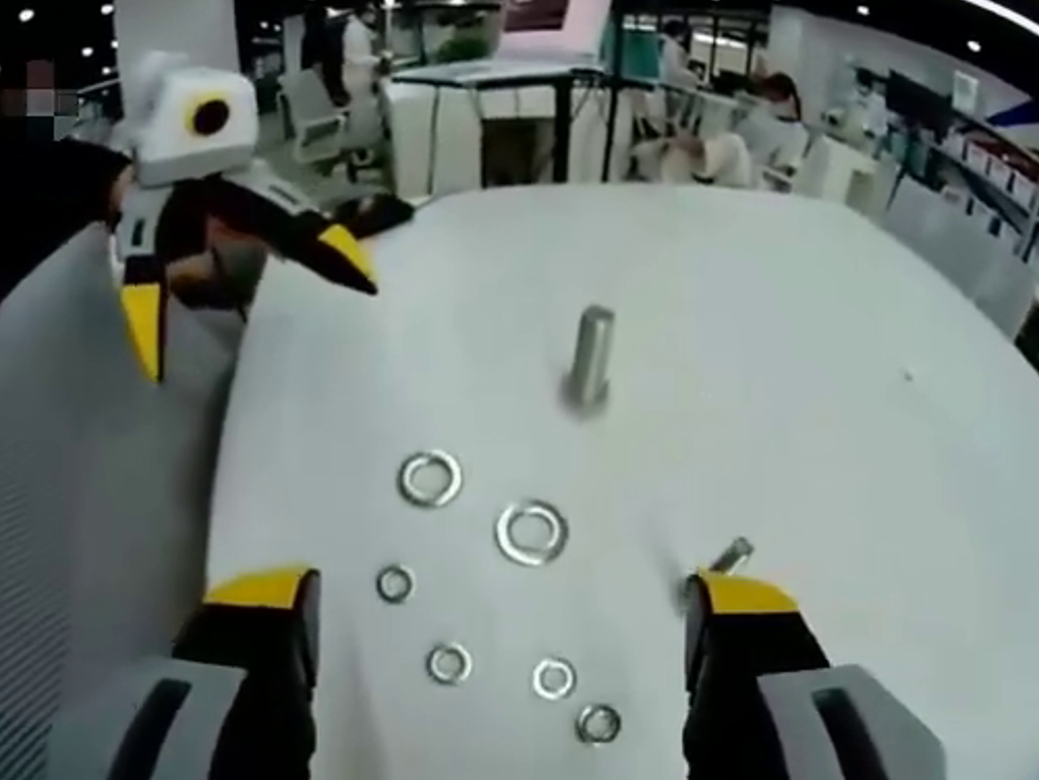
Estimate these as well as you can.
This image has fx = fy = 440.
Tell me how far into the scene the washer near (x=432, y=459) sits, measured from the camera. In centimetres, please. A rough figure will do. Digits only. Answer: 24
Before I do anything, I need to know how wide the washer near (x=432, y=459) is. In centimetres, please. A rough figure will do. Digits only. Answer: 3
